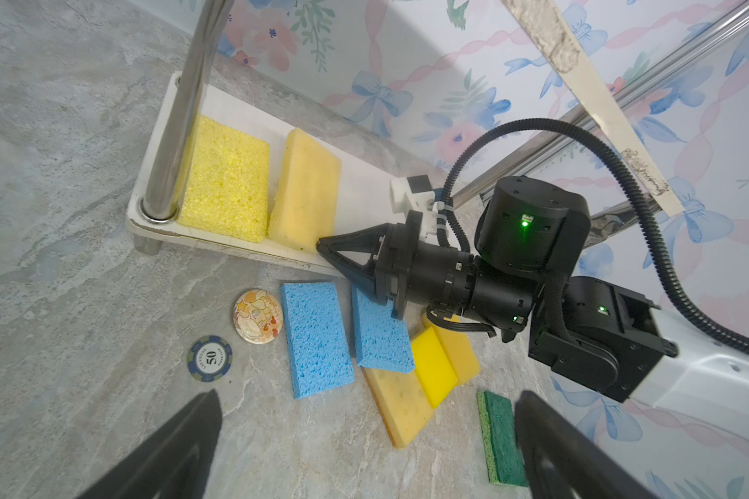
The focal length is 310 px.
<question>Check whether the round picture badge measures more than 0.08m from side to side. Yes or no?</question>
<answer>No</answer>
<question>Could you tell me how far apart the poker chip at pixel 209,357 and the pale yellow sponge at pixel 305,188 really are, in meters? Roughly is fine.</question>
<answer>Around 0.19m</answer>
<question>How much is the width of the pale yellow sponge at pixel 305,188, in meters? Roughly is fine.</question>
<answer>Around 0.07m</answer>
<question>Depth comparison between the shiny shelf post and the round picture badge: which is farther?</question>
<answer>The round picture badge</answer>
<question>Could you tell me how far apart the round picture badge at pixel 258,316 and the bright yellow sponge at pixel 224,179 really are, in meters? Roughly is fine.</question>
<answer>Around 0.14m</answer>
